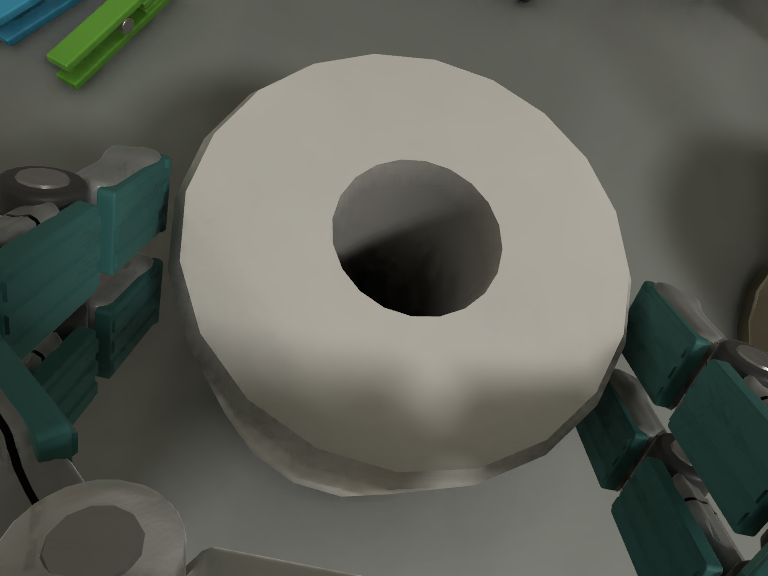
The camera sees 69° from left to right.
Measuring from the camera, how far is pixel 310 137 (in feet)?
0.432

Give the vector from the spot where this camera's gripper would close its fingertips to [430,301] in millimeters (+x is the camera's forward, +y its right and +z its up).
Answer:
(39, 13, -1)

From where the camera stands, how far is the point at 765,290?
255mm

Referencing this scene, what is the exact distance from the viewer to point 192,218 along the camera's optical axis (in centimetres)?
11.9

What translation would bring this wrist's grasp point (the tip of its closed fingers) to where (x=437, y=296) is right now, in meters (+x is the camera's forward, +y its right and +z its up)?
(0.032, 0.015, 0.000)

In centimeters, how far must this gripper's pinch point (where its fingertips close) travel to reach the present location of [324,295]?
3.4

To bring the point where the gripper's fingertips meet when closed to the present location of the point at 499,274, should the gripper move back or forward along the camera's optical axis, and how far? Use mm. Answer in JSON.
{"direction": "back", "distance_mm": 21}

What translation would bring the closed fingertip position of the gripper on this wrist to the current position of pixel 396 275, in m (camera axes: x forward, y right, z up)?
(0.048, 0.002, 0.008)

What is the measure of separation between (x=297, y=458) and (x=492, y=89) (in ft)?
0.341

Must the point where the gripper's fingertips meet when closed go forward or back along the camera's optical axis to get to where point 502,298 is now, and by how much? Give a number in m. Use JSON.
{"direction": "back", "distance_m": 0.023}

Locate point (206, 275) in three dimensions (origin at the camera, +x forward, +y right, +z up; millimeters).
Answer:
(115, -37, 3)

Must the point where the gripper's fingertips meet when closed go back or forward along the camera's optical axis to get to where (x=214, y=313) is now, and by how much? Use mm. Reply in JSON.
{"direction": "back", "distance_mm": 36}

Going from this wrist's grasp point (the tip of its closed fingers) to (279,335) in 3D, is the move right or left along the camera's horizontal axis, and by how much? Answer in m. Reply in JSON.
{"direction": "left", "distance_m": 0.024}

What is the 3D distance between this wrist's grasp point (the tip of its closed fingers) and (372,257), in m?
0.041

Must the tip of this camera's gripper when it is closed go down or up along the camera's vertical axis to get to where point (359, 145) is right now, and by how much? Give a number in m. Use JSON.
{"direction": "up", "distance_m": 0.037}

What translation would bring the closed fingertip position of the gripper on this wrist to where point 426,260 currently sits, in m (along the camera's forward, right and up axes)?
(0.028, 0.011, 0.012)

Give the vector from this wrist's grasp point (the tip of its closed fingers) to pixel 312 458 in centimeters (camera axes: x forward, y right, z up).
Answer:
(-4.1, -1.6, -3.0)

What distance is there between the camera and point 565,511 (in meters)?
0.211

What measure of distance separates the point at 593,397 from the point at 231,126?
0.101 meters

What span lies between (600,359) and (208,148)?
0.100 m
